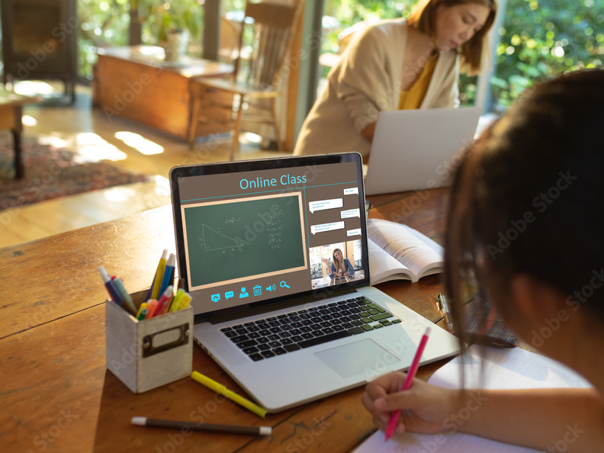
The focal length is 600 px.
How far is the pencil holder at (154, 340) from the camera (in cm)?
78.2
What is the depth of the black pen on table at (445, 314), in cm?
107.3
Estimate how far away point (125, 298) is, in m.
0.78
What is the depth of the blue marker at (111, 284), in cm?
77.4
